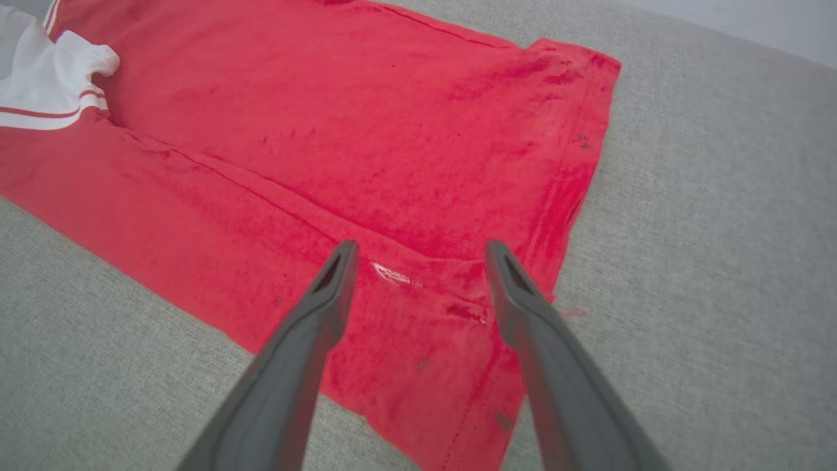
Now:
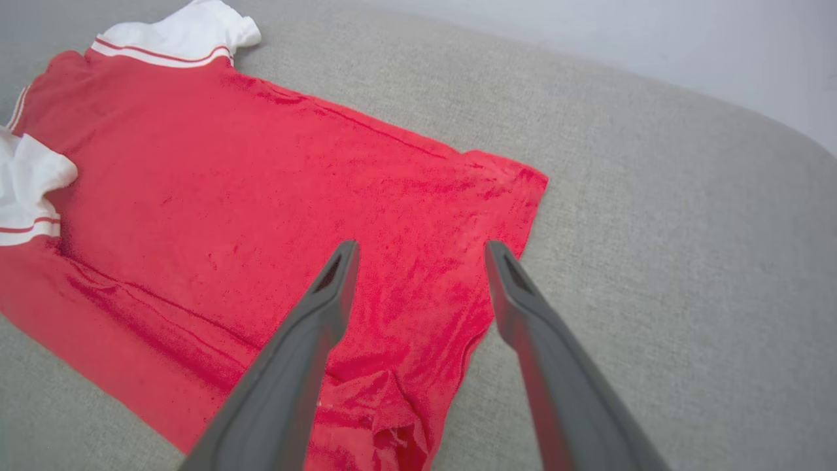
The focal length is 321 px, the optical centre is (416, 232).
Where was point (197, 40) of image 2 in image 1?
out of view
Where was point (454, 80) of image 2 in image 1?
out of view
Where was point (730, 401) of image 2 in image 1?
out of view
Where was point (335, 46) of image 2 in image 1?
out of view
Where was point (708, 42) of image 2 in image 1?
out of view
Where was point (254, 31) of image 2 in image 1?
out of view
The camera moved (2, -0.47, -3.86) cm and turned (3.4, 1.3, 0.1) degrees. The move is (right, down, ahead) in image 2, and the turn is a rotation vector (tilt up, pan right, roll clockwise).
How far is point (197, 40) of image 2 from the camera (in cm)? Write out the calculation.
Match in image 1: out of view, so can't triangulate
Depth: about 29.9 cm
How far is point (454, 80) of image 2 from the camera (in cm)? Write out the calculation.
Match in image 1: out of view, so can't triangulate
Depth: about 28.9 cm
